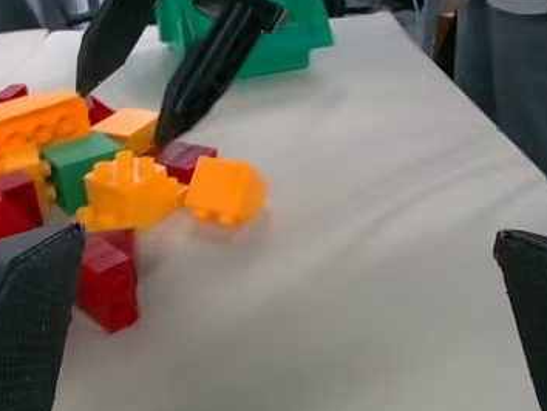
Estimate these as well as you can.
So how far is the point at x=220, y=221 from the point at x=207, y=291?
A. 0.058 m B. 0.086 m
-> A
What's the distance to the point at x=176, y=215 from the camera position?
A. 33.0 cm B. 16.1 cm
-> A
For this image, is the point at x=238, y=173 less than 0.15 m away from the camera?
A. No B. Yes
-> A
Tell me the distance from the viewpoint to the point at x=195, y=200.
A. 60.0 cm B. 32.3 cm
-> B
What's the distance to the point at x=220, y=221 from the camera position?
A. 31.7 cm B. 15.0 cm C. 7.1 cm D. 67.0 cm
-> A
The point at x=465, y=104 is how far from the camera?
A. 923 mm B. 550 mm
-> B
